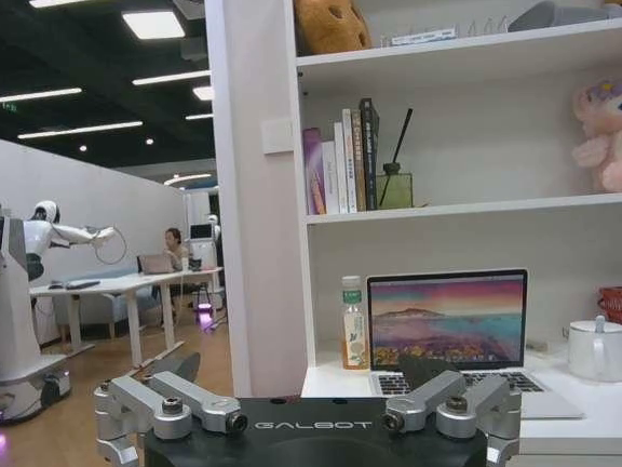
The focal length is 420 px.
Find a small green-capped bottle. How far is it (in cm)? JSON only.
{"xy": [354, 323], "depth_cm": 91.6}
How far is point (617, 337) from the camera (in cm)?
75.8
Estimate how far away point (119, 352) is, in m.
3.921
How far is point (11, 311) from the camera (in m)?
2.521
